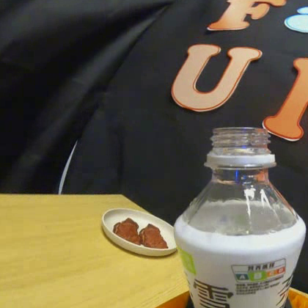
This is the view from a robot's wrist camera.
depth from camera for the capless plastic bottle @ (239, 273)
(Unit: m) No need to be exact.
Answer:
0.07
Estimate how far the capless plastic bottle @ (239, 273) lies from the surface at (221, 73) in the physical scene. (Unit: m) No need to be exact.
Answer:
0.73
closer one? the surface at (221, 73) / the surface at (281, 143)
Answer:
surface at (281, 143)
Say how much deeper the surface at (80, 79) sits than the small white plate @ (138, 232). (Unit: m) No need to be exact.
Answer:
0.45
